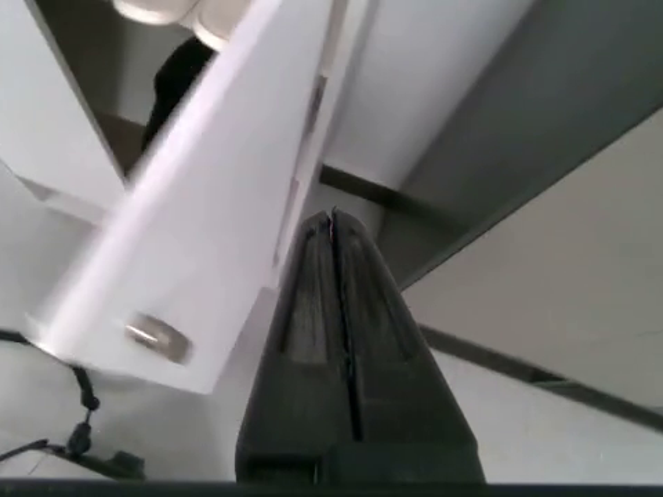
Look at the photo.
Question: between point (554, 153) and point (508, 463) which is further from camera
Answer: Point (508, 463)

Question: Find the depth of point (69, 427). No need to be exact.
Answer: About 856mm

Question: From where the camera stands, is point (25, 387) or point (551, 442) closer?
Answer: Point (25, 387)

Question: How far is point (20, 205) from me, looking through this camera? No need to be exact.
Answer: About 948mm

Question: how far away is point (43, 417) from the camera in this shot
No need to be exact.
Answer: About 846mm

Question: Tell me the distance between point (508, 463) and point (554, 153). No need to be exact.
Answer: About 799mm

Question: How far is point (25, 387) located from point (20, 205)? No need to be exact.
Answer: About 395mm

